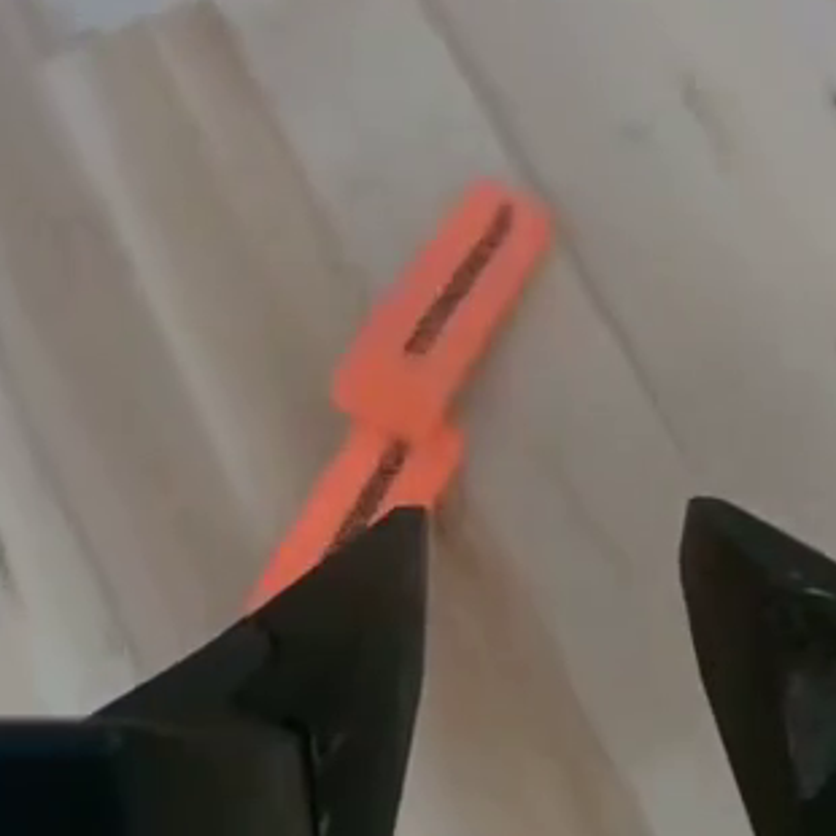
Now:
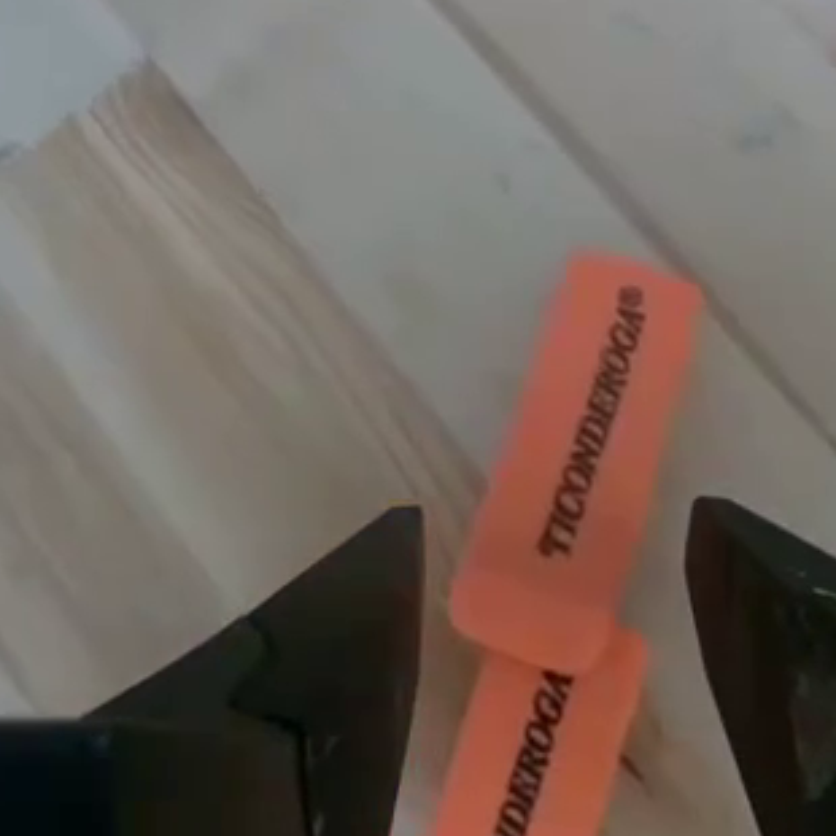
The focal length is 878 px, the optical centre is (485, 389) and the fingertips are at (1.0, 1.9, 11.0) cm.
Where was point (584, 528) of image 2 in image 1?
[436, 343]
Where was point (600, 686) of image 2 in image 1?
[427, 452]
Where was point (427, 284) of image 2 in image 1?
[369, 179]
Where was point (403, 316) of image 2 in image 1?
[347, 196]
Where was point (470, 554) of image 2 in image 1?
[354, 349]
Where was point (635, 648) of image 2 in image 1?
[456, 436]
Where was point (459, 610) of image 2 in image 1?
[338, 389]
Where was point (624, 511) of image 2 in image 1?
[466, 339]
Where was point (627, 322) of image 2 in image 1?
[499, 224]
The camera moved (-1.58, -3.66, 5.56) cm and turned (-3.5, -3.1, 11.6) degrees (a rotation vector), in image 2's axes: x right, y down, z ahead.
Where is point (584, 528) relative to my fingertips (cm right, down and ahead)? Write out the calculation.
Same point in image 1: (436, 343)
Lens distortion: small
Without the rotation = (436, 343) rotated by (3.5, 3.1, -11.6) degrees = (469, 296)
Shift in y = 296 - 528 = -232 px
Pixels from centre = 296 - 389 = -93 px
Depth = (focal length * move down - pixels from centre * move ahead) / shift = (878 * (-3.66) - (-93) * 5.56) / (-232) = (-3213.48 - (-517.08)) / (-232) = -2696.4 / (-232) = 11.6 cm
Right of the camera = (x - centre x) * depth / focal length = (584 - 485) * 11.6 / 878 = 1.3 cm
Down from the camera = (y - centre y) * depth / focal length = (528 - 389) * 11.6 / 878 = 1.8 cm
From the fingertips = (right, down, depth) - fingertips = (1.3, 1.8, 11.6) - (1.0, 1.9, 11.0) = (0.3, -0.1, 0.6) cm
Is that point where the fingertips would close? maybe
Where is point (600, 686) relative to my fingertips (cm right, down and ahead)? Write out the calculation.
Same point in image 1: (427, 452)
Lens distortion: small
Without the rotation = (427, 452) rotated by (3.5, 3.1, -11.6) degrees = (483, 404)
Shift in y = 404 - 686 = -282 px
Pixels from centre = 404 - 389 = 15 px
Depth = (focal length * move down - pixels from centre * move ahead) / shift = (878 * (-3.66) - 15 * 5.56) / (-282) = (-3213.48 - 83.4) / (-282) = -3296.88 / (-282) = 11.7 cm
Right of the camera = (x - centre x) * depth / focal length = (600 - 485) * 11.7 / 878 = 1.5 cm
Down from the camera = (y - centre y) * depth / focal length = (686 - 389) * 11.7 / 878 = 4.0 cm
From the fingertips = (right, down, depth) - fingertips = (1.5, 4.0, 11.7) - (1.0, 1.9, 11.0) = (0.5, 2.1, 0.7) cm
Is that point where the fingertips would close? no
